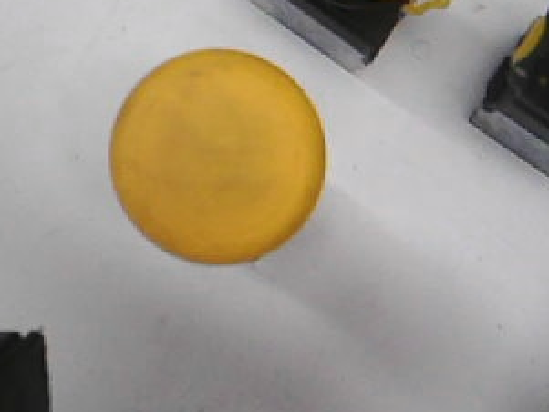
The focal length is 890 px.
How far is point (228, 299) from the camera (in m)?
0.231
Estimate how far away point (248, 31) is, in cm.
23.6
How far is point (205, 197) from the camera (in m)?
0.156
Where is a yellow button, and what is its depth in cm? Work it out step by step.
Position in the image: (216, 157)
Endpoints: (217, 50), (217, 263)
Size in pixels = 263 − 50 = 213 px
True size ≈ 3.8 cm
Depth = focal length × true size ÷ size in pixels = 890 × 3.8 ÷ 213 = 15.9 cm
